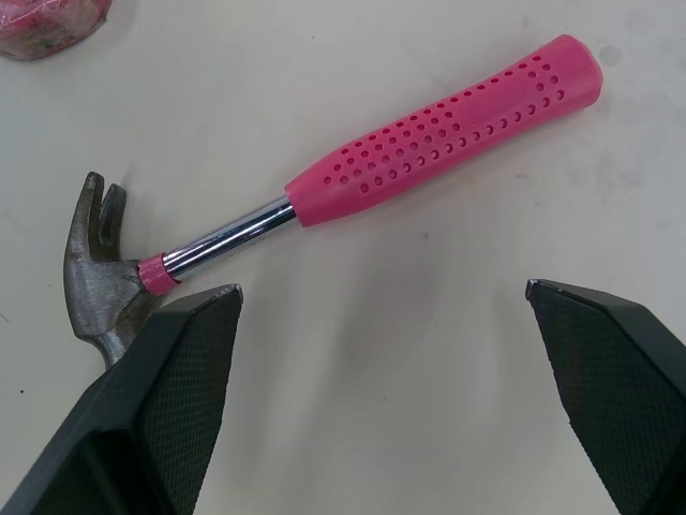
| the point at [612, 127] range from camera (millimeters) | 130 |
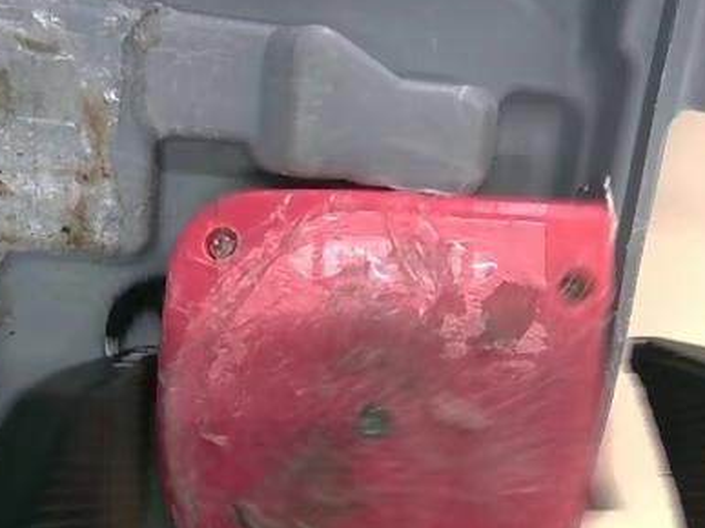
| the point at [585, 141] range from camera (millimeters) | 110 |
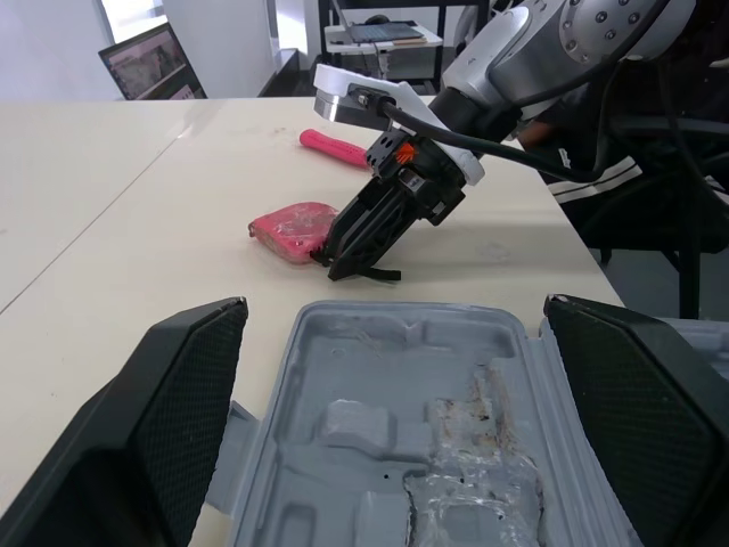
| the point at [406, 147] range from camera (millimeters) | 259 |
